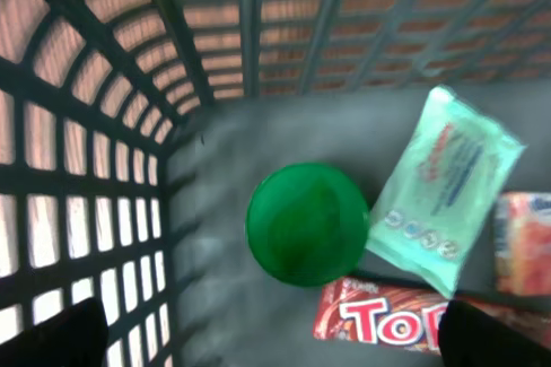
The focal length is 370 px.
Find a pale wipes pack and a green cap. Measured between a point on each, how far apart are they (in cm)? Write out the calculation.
Pale wipes pack: at (446, 190), depth: about 25.9 cm
Green cap: at (308, 223), depth: about 19.0 cm
Offset in the image plane: about 10.7 cm
Depth offset = 25.9 - 19.0 = 6.9 cm
Straight-line distance = sqrt(offset in the image plane^2 + depth offset^2) = sqrt(10.7^2 + 6.9^2) = 12.7 cm
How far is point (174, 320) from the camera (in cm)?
25.9
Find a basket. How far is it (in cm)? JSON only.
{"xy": [76, 156], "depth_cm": 15.7}
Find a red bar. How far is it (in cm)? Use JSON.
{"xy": [416, 317], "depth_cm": 25.6}
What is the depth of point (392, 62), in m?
0.229
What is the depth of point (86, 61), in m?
0.150
